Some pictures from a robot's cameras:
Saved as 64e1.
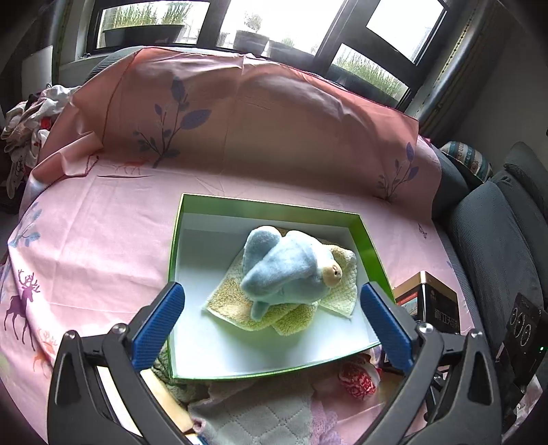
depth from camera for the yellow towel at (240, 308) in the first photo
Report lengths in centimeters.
I'd say 22.5 centimeters.
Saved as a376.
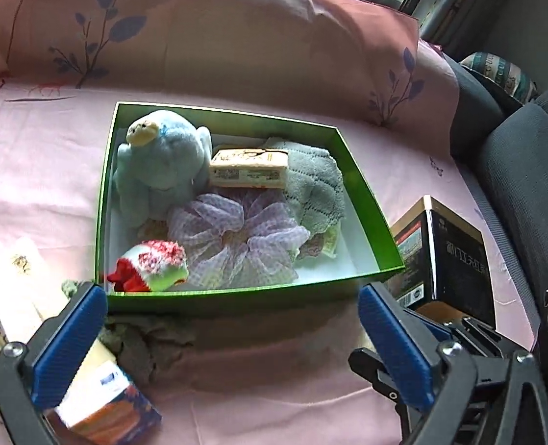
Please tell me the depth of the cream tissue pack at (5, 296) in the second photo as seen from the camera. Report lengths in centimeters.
Roughly 12.9 centimeters from the viewpoint.
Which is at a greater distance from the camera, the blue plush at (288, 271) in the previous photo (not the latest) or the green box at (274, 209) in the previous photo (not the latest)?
That would be the green box.
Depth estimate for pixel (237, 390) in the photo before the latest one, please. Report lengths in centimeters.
Somewhere near 14.7 centimeters.
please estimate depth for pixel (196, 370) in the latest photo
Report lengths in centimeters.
It's roughly 21.8 centimeters from the lens.
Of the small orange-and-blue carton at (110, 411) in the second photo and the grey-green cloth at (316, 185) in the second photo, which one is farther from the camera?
The grey-green cloth is farther.
